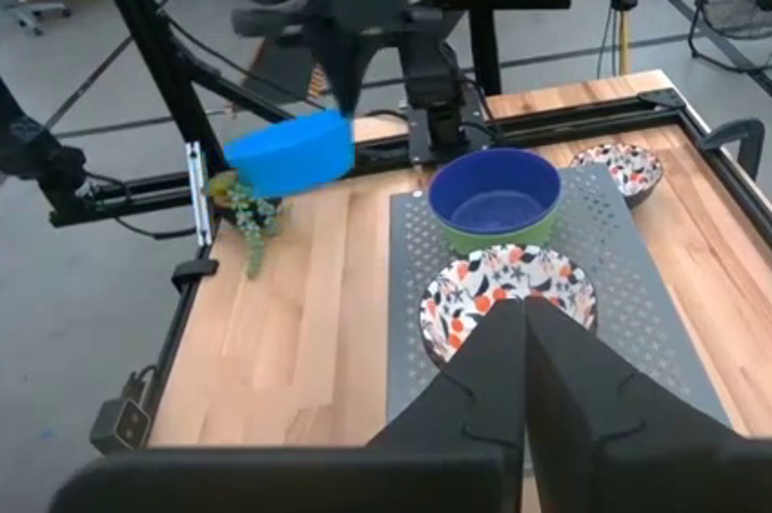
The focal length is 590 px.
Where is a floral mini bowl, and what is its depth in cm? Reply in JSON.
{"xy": [505, 271], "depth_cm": 43.4}
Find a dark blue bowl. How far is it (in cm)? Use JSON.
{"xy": [494, 197], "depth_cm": 58.5}
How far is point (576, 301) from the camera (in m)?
0.411
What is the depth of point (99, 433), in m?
0.563
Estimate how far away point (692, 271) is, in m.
0.694
